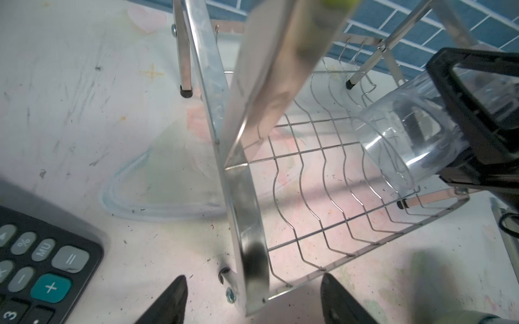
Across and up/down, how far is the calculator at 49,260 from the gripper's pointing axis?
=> Left by 17.0cm and down by 3.9cm.
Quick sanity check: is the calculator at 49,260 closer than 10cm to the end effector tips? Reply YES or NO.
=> NO.
